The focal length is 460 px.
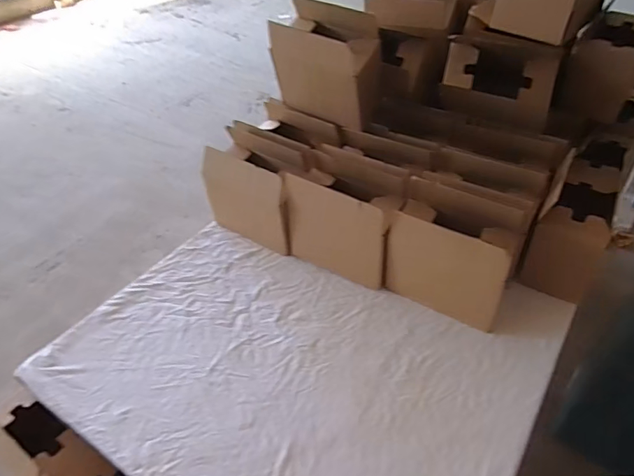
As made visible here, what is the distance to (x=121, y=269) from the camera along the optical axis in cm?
208.7

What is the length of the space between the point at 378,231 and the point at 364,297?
0.17 meters

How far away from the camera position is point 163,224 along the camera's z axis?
2464mm

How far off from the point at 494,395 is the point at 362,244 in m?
0.37

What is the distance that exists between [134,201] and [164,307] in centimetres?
161.4

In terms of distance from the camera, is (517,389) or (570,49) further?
(570,49)

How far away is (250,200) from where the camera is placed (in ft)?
3.39

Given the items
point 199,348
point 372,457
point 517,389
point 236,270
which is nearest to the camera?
point 372,457

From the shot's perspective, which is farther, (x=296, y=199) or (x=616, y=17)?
(x=616, y=17)

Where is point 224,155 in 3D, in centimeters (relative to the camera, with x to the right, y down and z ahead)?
(-20.5, -18.3, 104.1)

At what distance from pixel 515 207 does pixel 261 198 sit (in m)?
0.51

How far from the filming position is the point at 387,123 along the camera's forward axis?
4.097 feet

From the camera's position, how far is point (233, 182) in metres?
1.04

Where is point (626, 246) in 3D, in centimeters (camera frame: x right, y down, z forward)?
(141.1, 3.8, 206.1)

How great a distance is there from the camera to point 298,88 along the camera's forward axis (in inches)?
43.31

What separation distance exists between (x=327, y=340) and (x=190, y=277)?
1.168ft

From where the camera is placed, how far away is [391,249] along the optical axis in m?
0.92

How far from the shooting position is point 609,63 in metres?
1.05

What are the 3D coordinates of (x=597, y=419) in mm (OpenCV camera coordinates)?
(829, 537, 1339)

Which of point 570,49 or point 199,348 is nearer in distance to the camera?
point 199,348

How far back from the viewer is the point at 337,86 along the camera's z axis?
1067 millimetres

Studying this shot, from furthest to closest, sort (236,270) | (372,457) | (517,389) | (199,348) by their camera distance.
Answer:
(236,270) > (199,348) > (517,389) > (372,457)

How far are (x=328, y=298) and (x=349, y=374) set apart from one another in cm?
18.9
